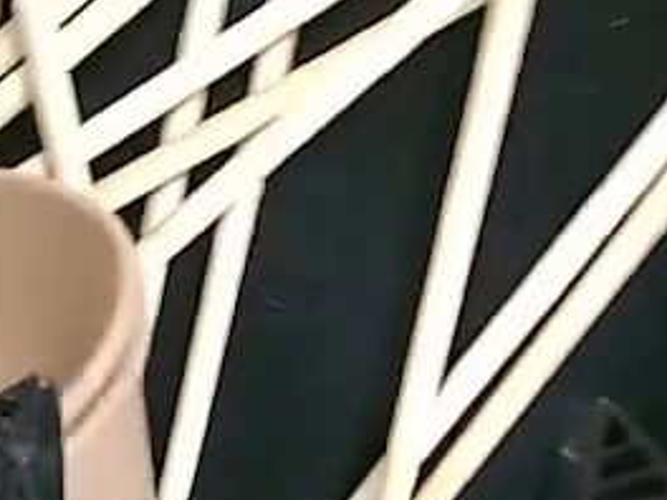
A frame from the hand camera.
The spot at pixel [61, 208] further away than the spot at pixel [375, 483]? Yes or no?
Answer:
No.
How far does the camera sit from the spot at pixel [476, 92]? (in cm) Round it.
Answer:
20
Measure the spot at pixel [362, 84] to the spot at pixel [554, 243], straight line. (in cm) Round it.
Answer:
5
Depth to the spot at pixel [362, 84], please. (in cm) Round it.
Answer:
19
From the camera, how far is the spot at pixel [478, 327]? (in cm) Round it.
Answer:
21
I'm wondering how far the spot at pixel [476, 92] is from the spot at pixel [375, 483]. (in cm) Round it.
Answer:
7
